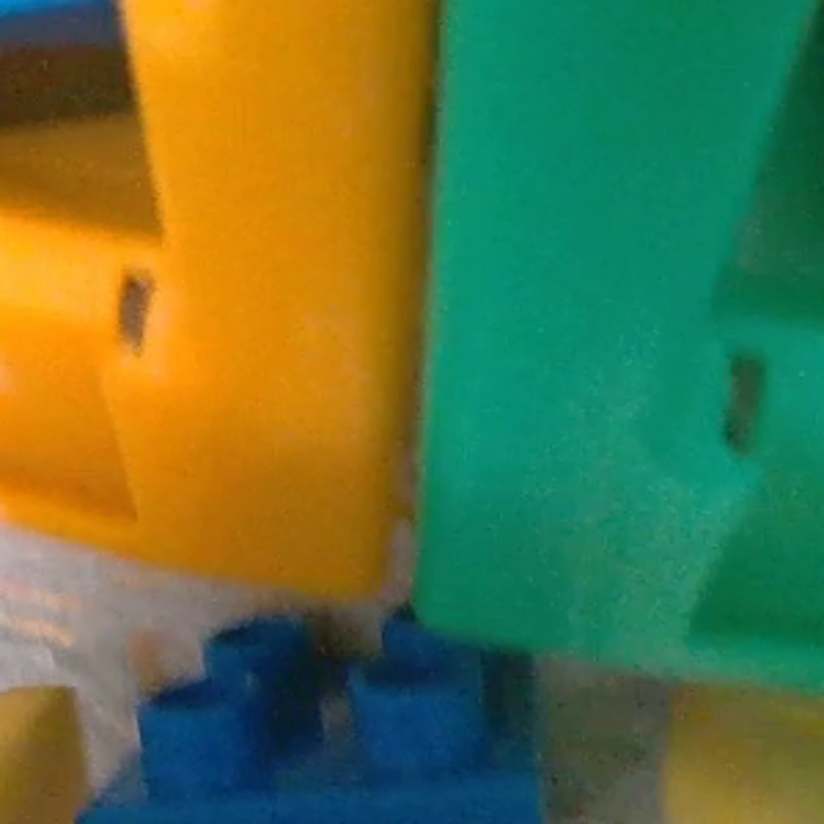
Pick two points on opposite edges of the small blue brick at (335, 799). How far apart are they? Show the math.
Real span ≈ 2.9 cm
Edge pixels: (103, 799), (539, 799)
Apparent span = 539 - 103 = 436 px
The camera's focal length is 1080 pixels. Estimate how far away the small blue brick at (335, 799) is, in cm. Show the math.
Distance = focal length * real span / apparent span = 1080 * 2.9 / 436 = 7.2 cm
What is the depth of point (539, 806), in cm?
6.8
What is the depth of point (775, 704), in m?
0.083
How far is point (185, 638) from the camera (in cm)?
10.3
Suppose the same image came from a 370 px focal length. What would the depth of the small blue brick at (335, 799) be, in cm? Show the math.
Distance = focal length * real span / apparent span = 370 * 2.9 / 436 = 2.5 cm
